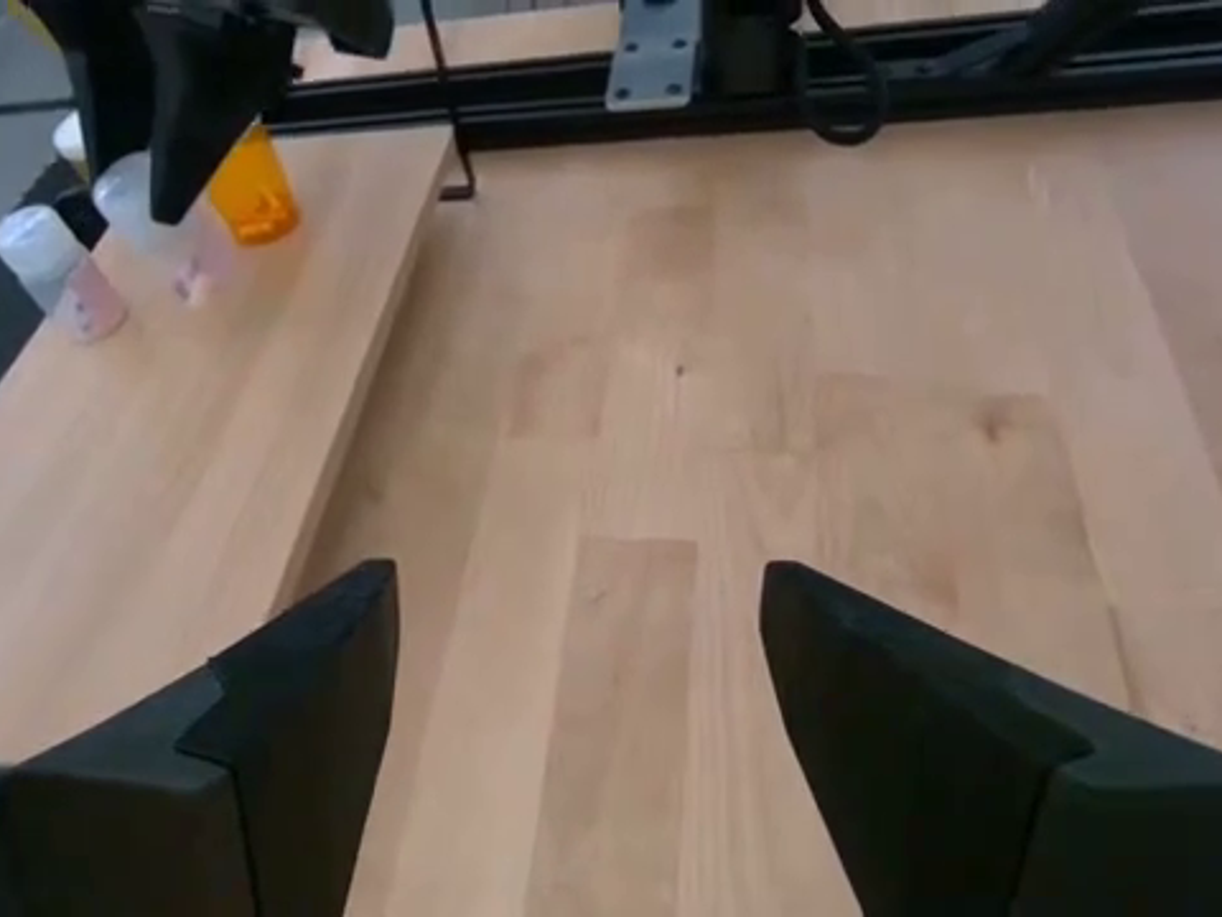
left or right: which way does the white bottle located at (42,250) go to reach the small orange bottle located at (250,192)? Right
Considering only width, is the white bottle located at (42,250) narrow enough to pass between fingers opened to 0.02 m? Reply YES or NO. NO
